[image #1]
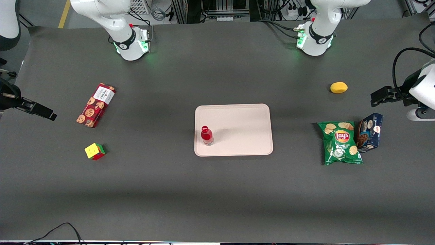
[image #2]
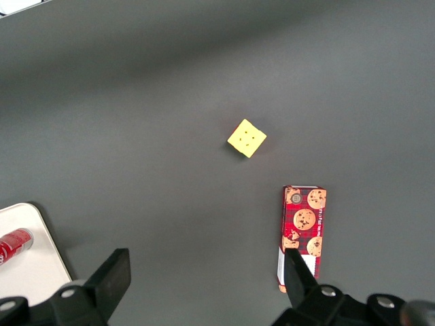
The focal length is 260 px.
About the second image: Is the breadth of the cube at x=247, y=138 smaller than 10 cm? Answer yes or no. yes
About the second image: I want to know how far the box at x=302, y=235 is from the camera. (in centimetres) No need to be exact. 56
